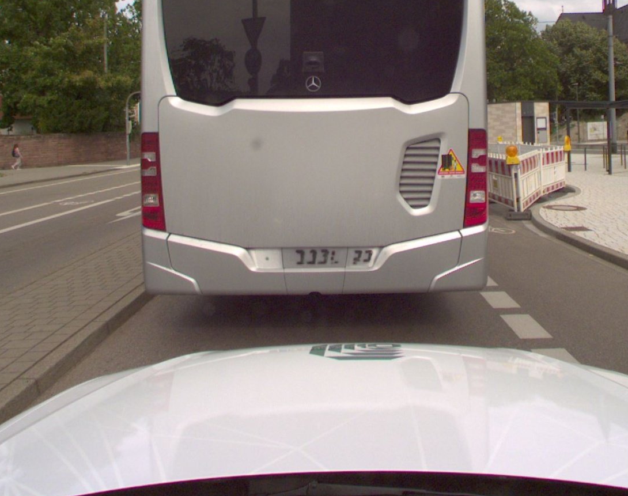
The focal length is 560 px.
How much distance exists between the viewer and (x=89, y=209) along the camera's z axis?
13985mm

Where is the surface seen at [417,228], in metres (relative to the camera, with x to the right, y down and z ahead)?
(0.73, -0.14, 3.95)

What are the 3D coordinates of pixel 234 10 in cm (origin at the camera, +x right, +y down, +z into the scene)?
(-57, -165, 378)

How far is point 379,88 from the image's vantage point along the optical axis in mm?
3759

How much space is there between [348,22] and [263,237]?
159 centimetres

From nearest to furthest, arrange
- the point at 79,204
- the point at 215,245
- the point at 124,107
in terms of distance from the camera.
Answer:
the point at 215,245 < the point at 79,204 < the point at 124,107

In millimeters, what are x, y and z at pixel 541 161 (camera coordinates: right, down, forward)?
(4860, -1783, 11538)

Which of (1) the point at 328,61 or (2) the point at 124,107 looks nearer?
(1) the point at 328,61

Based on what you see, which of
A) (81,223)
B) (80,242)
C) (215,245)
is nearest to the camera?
(215,245)

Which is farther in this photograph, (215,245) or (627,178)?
(627,178)

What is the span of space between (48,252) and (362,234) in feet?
19.6

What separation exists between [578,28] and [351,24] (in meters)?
81.0

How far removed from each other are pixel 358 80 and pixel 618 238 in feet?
17.2

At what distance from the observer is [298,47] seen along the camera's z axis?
3.74 metres

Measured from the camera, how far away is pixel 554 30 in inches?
2861

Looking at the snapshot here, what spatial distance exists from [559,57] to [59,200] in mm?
67760

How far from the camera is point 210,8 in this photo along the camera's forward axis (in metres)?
3.79

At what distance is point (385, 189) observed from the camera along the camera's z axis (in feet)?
12.8

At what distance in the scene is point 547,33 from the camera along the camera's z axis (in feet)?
239

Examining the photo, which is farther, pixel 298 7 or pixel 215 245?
pixel 215 245

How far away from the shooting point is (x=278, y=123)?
152 inches

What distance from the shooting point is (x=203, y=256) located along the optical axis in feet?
13.3

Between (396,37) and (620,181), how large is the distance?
1400 cm
